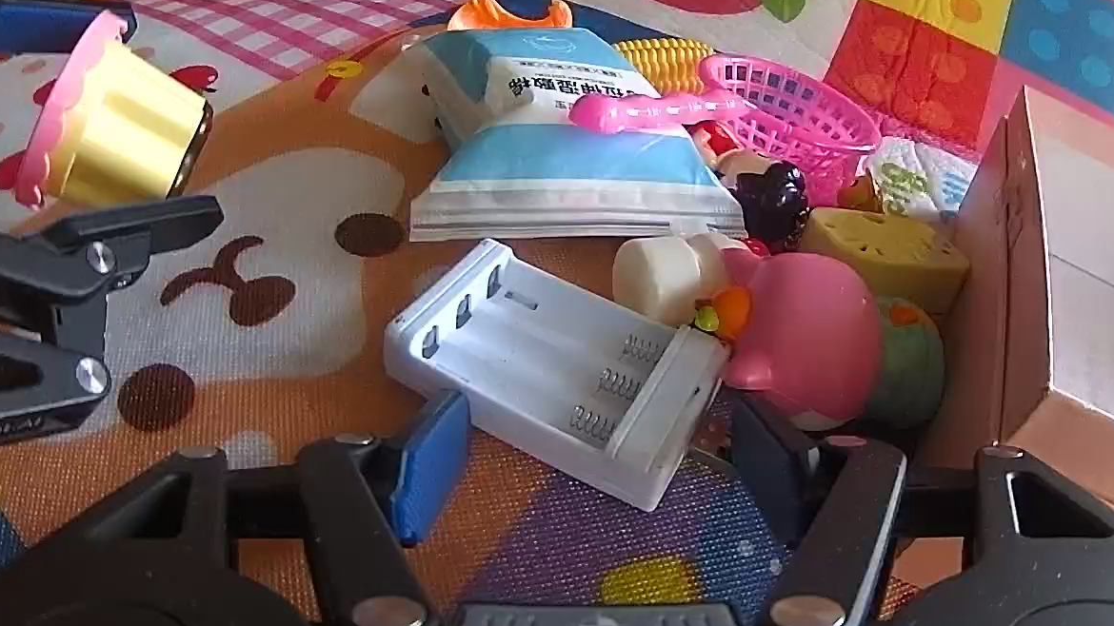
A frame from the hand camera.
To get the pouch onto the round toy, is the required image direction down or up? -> down
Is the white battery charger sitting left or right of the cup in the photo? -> right
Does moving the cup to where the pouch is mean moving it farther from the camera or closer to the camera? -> farther
